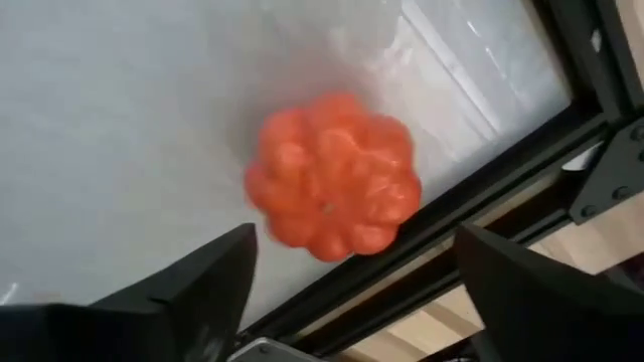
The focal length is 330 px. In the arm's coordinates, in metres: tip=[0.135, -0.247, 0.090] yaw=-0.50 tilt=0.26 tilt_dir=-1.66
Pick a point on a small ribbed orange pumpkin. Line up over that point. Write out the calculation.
Small ribbed orange pumpkin: at (334, 175)
Spot straight below the gripper: (344, 186)
Error right in the picture ≈ -0.004 m
Error up in the picture ≈ 0.005 m
Picture right, in the arm's axes = (cos(yaw), sin(yaw)) = (cos(-0.50), sin(-0.50)) = (0.878, -0.479)
Picture up, in the arm's axes = (-sin(yaw), cos(yaw)) = (0.479, 0.878)
Move = error right * picture right + error up * picture up = -0.004 * (0.878, -0.479) + 0.005 * (0.479, 0.878) = (-0.001, 0.006) m
New position = tip + move = (0.135, -0.247) + (-0.001, 0.006) = (0.134, -0.241) m
Distance to move = sqrt((-0.001)^2 + 0.006^2) = 0.006 m
Lined up to begin with (within 0.02 m)? 0.006 < 0.02, so yes
